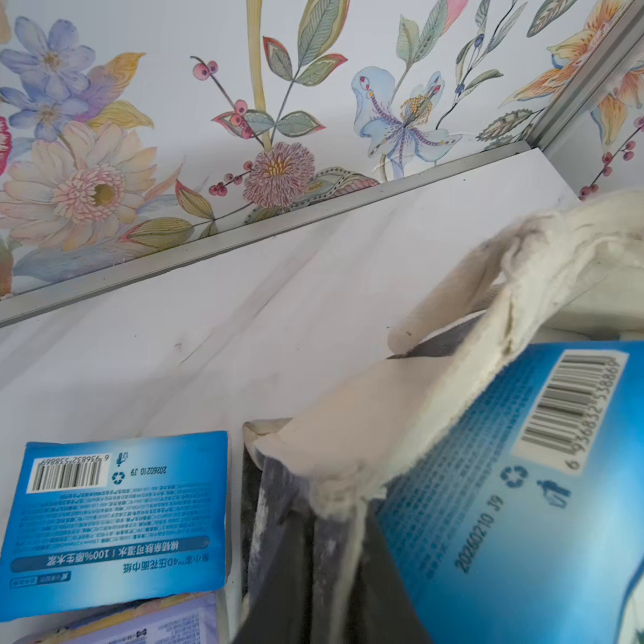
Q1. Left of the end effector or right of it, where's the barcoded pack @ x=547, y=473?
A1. Right, that's it.

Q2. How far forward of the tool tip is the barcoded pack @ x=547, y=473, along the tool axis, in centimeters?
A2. About 1.0 centimeters.

